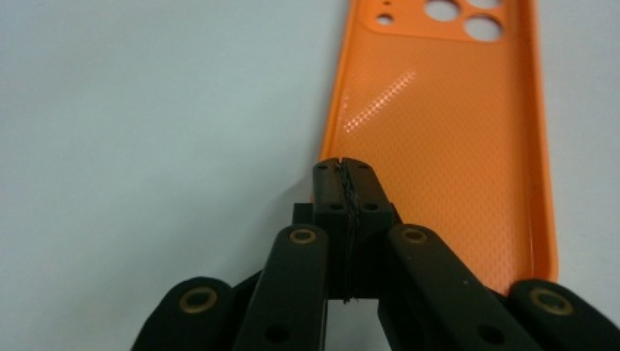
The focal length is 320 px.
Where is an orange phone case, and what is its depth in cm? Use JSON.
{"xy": [437, 119], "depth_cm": 12.3}
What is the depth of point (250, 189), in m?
0.12
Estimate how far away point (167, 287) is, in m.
0.11
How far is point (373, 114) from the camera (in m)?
0.12
